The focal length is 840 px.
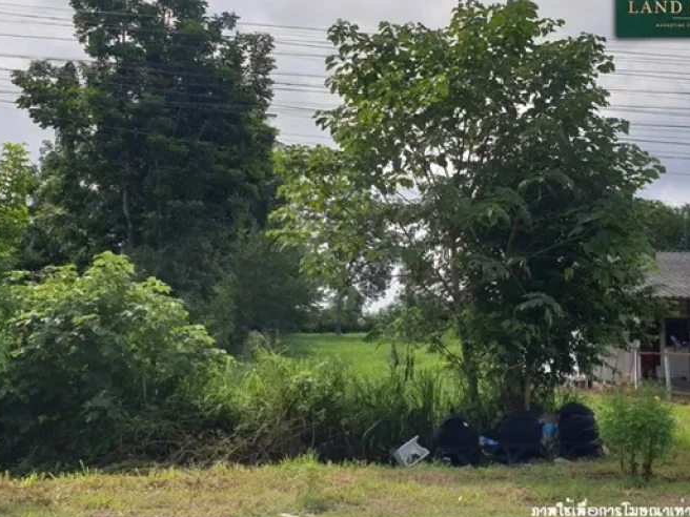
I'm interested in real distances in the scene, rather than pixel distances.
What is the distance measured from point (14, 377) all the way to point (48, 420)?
614 millimetres

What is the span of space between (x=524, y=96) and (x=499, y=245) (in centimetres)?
165

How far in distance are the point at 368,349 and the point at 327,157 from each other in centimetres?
263

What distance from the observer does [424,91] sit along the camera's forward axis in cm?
890

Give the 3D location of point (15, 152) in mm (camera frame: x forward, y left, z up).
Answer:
(7731, 3035, 973)

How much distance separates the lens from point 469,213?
27.8 feet

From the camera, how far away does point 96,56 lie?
1516cm

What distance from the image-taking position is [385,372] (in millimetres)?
9817

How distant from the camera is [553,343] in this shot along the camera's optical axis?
9.21 metres

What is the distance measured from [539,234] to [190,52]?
9260mm

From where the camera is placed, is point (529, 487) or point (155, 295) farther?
point (155, 295)

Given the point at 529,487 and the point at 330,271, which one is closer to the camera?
the point at 529,487

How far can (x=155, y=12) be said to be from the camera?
16.4 m

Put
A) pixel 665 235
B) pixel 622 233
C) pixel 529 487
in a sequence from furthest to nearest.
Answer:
pixel 665 235, pixel 622 233, pixel 529 487

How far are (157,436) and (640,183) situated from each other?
5841 millimetres

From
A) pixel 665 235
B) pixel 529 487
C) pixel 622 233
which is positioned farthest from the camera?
pixel 665 235

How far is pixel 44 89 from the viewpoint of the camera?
732 inches

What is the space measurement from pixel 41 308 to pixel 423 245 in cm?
435

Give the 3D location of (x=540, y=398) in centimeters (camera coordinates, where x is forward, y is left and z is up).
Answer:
(943, -221, -159)

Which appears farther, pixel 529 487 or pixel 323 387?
pixel 323 387

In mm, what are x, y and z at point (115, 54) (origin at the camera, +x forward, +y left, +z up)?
(15593, 4277, 3809)

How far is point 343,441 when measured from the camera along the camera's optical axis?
912cm

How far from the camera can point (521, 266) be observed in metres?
8.94
